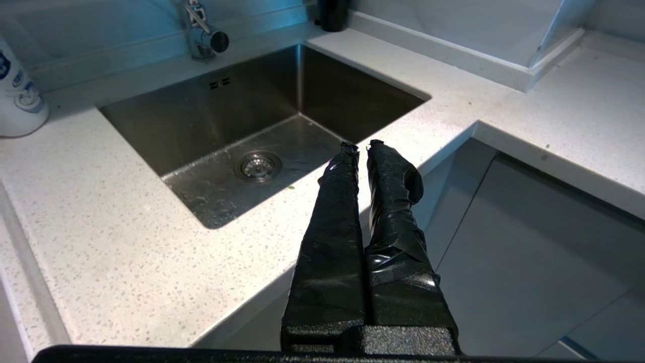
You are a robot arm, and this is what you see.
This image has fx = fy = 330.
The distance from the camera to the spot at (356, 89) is 78 centimetres.
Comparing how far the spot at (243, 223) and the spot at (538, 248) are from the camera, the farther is the spot at (538, 248).
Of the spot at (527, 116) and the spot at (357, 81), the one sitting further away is the spot at (357, 81).
